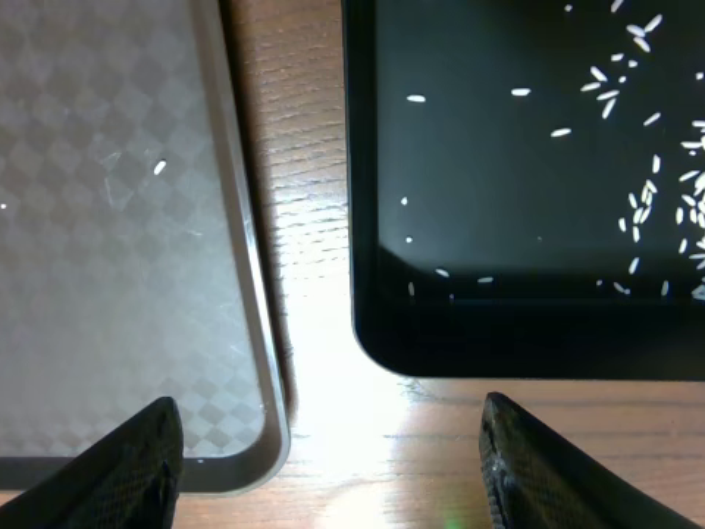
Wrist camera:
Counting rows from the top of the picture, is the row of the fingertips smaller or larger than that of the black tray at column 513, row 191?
larger
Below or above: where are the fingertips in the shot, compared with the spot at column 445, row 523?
above
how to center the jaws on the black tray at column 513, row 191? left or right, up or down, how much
75 mm right, 19 mm up
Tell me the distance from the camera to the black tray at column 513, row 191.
about 188 mm
